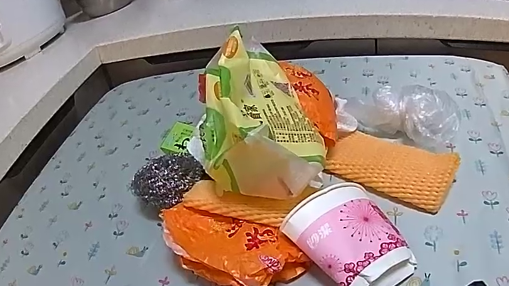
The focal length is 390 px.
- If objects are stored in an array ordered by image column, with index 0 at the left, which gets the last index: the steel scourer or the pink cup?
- The pink cup.
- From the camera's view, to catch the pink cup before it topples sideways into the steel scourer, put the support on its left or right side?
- Left.
